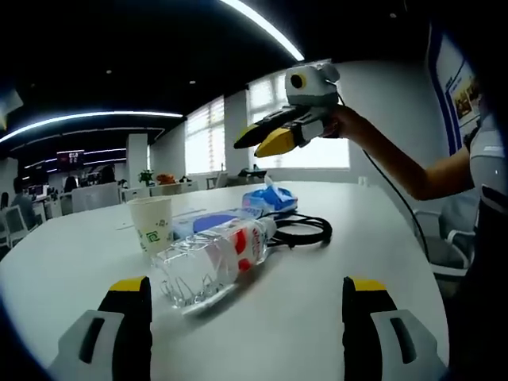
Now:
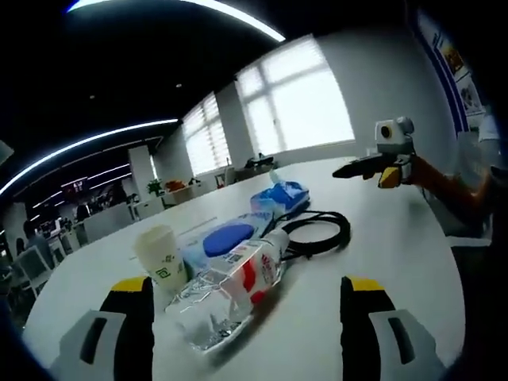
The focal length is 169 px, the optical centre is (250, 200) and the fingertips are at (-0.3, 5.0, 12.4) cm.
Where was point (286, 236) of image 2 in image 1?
[274, 226]
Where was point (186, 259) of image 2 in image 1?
[176, 231]
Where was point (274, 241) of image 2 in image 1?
[264, 224]
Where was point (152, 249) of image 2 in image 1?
[148, 211]
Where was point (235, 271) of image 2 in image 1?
[228, 235]
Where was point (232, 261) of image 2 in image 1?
[226, 227]
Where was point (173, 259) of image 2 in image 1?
[166, 226]
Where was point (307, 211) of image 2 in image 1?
[295, 214]
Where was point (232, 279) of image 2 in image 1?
[226, 240]
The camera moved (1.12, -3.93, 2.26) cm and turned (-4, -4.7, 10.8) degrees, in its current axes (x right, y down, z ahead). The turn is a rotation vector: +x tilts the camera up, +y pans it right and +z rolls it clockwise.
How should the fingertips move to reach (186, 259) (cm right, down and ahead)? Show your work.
In image 1: (176, 231)
Lens distortion: too large to triangulate
Depth by eye ≈ 24.0 cm
Right of the camera ≈ -10.1 cm
Down from the camera ≈ 9.1 cm
From the fingertips = (right, down, depth) - fingertips = (-10.1, 9.1, 24.0) - (-0.3, 5.0, 12.4) = (-9.8, 4.1, 11.6) cm
Is that point where the fingertips would close? no
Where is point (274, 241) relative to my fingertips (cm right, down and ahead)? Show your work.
In image 1: (264, 224)
Lens distortion: small
With the camera's turn undone = (264, 224) rotated by (4, 4.7, -10.8) degrees = (281, 208)
Shift in y = 208 - 241 = -33 px
Pixels from centre = 208 - 200 = 8 px
Depth = (focal length * move down - pixels from centre * move ahead) / shift = (169 * (-3.93) - 8 * 2.26) / (-33) = (-664.17 - 18.08) / (-33) = -682.25 / (-33) = 20.7 cm
Right of the camera = (x - centre x) * depth / focal length = (274 - 250) * 20.7 / 169 = 2.9 cm
Down from the camera = (y - centre y) * depth / focal length = (241 - 200) * 20.7 / 169 = 5.0 cm
From the fingertips = (right, down, depth) - fingertips = (2.9, 5.0, 20.7) - (-0.3, 5.0, 12.4) = (3.2, 0.0, 8.3) cm
Is that point where the fingertips would close? no
